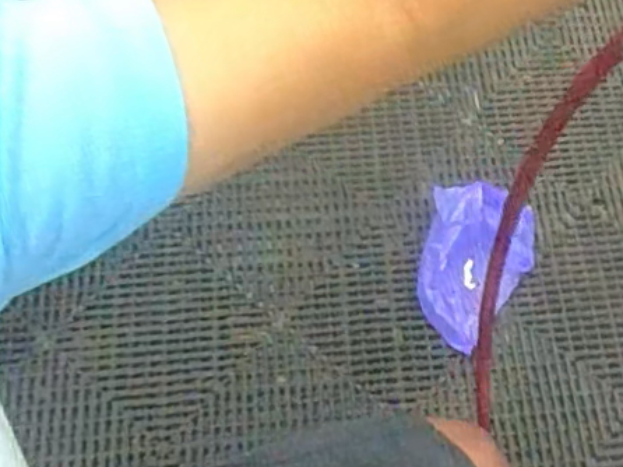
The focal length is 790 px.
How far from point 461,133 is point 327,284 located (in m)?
0.307

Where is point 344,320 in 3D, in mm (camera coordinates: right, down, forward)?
(43, 112, 1021)

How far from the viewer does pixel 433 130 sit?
114.0cm

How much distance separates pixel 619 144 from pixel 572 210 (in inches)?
5.18

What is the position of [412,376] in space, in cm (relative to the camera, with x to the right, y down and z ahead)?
(12.7, 17.9, 98.7)

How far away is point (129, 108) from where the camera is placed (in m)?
0.247

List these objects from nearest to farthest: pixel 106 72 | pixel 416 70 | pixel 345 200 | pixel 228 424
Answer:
pixel 106 72, pixel 416 70, pixel 228 424, pixel 345 200

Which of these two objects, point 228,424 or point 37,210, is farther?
point 228,424

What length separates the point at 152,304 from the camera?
1039 millimetres

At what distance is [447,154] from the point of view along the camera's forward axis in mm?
1122

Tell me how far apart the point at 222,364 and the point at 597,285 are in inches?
19.65

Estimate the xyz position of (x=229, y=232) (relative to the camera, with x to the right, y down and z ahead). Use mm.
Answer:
(-106, -1, 1069)

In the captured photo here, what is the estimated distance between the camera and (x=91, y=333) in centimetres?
102.2

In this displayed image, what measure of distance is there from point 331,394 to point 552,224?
0.376 metres

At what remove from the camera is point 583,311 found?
1.016m

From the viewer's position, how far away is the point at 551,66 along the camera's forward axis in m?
1.152

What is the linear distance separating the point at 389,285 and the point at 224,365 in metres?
0.229

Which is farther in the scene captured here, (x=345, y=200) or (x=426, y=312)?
(x=345, y=200)

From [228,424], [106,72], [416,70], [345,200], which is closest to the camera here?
[106,72]

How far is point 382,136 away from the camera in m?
1.132

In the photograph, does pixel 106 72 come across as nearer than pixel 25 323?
Yes

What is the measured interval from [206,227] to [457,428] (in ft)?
1.682

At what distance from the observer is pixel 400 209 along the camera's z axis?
3.537 feet
